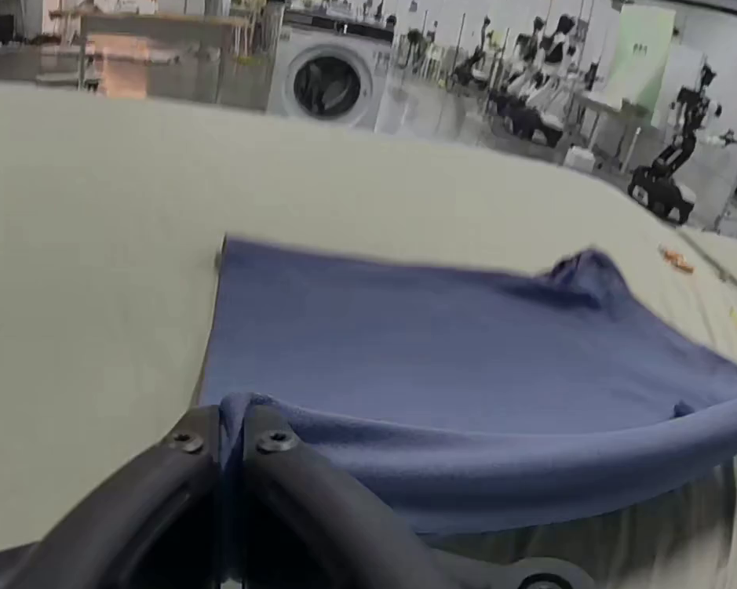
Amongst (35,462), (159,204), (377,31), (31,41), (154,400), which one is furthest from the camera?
(31,41)

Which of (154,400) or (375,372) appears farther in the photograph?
(375,372)

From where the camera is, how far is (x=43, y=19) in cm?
414.8

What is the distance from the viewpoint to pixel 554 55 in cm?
449.1

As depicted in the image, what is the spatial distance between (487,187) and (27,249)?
878 mm

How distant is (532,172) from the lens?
121.2cm

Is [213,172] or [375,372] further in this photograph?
[213,172]

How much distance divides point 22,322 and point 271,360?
0.721 ft

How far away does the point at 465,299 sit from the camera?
1.654 feet

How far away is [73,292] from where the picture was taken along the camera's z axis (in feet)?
1.140

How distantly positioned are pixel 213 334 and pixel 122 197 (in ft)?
0.929

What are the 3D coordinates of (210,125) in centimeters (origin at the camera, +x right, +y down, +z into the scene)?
(-32.6, -35.9, 85.4)

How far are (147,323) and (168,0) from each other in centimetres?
709.3

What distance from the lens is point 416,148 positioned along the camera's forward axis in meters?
1.075

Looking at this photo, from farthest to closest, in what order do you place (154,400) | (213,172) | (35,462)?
(213,172) > (154,400) > (35,462)

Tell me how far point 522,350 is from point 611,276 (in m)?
0.267

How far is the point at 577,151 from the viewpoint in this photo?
442.1 centimetres

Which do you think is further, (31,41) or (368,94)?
(31,41)

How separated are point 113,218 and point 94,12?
5.965 feet

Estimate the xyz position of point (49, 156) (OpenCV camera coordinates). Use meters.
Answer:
(-0.492, -0.209, 0.542)

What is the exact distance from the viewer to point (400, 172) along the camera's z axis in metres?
0.885

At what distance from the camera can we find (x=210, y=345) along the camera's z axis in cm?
36.1

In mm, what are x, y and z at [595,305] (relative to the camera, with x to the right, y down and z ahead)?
(319, 26, 588)
